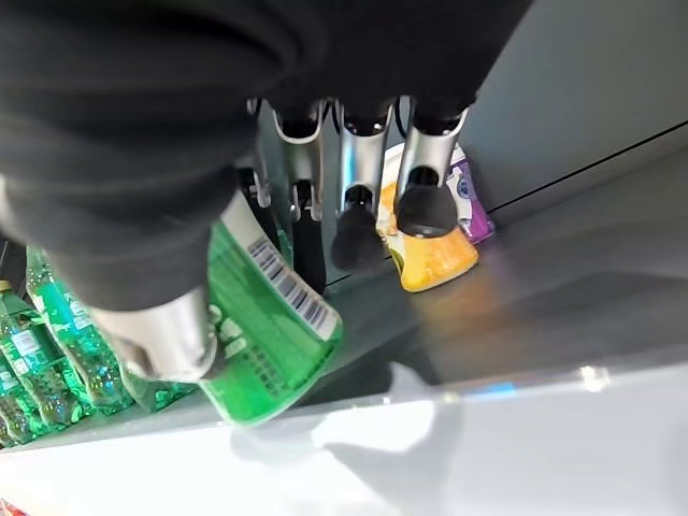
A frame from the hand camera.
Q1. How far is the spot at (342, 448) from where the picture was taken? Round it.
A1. 4 in

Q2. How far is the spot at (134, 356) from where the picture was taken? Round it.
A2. 3 in

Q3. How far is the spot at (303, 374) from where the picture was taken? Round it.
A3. 4 in

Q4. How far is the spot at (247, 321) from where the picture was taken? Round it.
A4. 4 in

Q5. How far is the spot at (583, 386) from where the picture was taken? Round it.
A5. 3 in

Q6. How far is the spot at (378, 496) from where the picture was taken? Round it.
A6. 4 in

